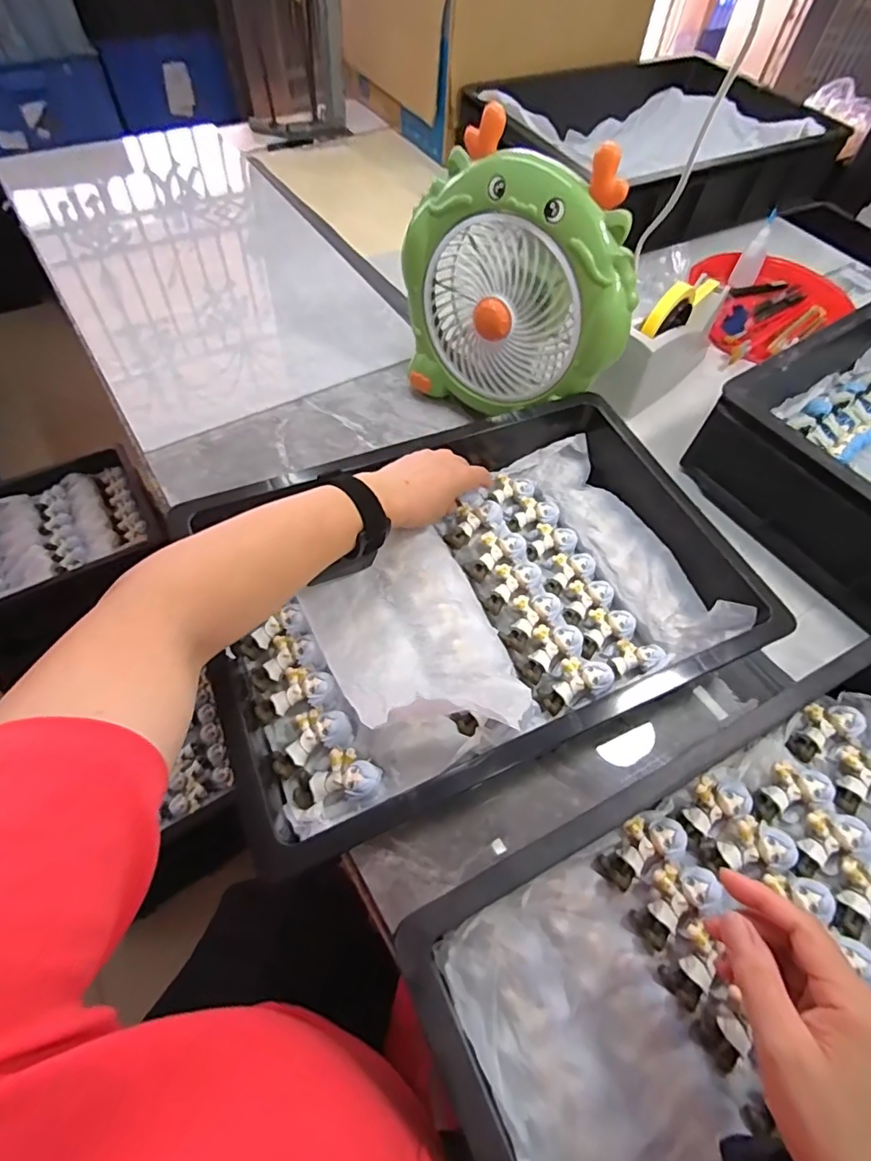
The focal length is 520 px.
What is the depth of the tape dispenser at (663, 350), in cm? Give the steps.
Edge pixels: (719, 285), (611, 406)
Real span: about 21.5 cm
Span in the image = sqrt((719 - 611)^2 + (406 - 285)^2) = 162 px
Distance from the camera = focal length * real span / span in the image = 520 * 21.5 / 162 = 69.0 cm
